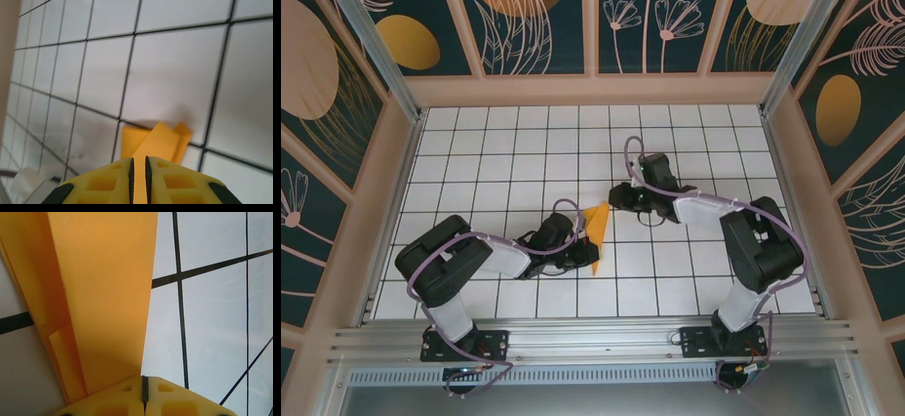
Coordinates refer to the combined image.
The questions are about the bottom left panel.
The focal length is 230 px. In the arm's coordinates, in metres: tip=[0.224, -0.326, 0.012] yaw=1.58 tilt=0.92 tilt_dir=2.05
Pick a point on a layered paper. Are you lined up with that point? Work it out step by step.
Layered paper: at (101, 267)
Where the gripper would land, going straight down: (133, 384)
Error right in the image ≈ -0.021 m
Error up in the image ≈ 0.047 m
Image right, in the arm's axes = (cos(yaw), sin(yaw)) = (cos(1.58), sin(1.58)) = (-0.009, 1.000)
Image up, in the arm's axes = (-sin(yaw), cos(yaw)) = (-1.000, -0.009)
Move = error right × image right + error up × image up = -0.021 × (-0.009, 1.000) + 0.047 × (-1.000, -0.009) = (-0.047, -0.021) m
Goal = tip + move = (0.224, -0.326) + (-0.047, -0.021) = (0.177, -0.347) m
Distance to move = √((-0.047)² + (-0.021)²) = 0.051 m
Lined up (within 0.02 m)? 0.051 ≥ 0.02, so no
